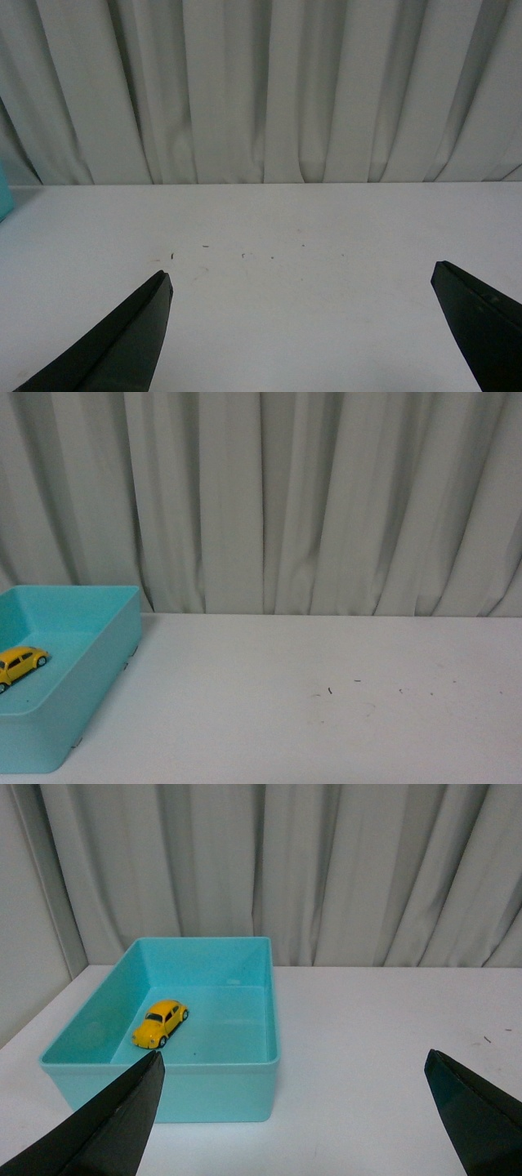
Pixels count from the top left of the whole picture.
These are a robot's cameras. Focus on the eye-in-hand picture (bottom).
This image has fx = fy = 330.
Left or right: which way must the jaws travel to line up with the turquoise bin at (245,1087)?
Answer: left
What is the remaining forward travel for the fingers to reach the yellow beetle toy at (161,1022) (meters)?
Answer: 0.291
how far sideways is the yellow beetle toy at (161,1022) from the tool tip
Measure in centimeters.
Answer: left by 14.8
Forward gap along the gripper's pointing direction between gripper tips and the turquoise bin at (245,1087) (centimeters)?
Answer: 15.7
